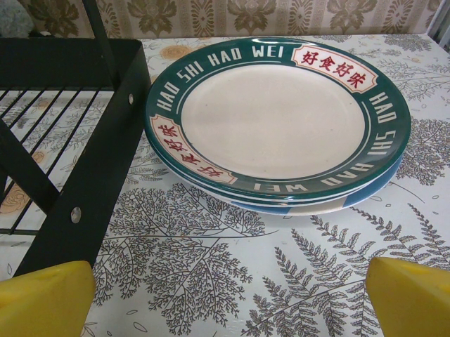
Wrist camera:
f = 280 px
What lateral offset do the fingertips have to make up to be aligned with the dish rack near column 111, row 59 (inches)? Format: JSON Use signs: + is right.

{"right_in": -2.9}

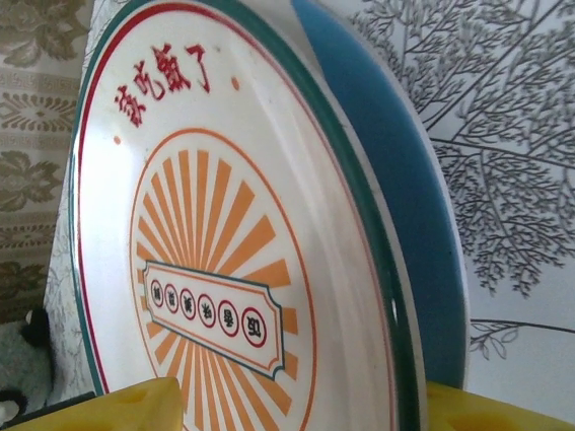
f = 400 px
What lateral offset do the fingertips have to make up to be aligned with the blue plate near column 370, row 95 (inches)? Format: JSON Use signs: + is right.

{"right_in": 0.8}

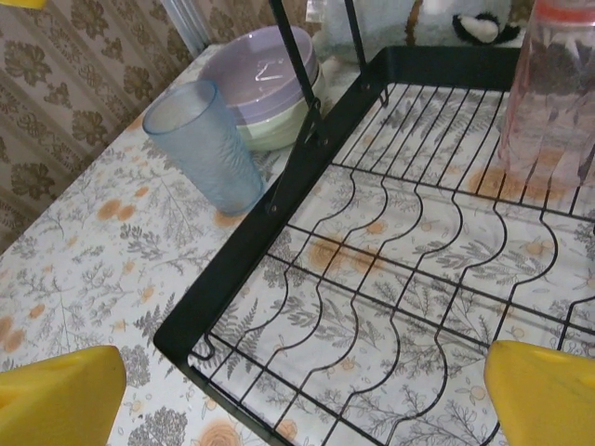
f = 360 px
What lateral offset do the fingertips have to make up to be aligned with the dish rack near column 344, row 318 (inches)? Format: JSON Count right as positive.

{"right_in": 1.5}

